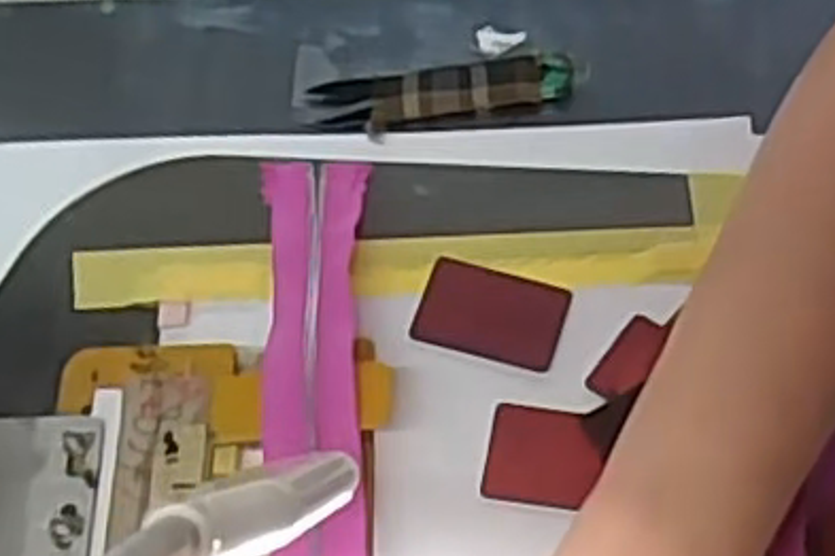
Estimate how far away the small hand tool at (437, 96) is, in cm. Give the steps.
Edge pixels: (306, 116), (574, 74)
Actual span across the view ~ 10.8 cm
Apparent span = sqrt((574 - 306)**2 + (116 - 74)**2) = 271 px
Focal length ~ 1250 px
Depth = focal length * actual span / apparent span = 1250 * 10.8 / 271 = 49.8 cm
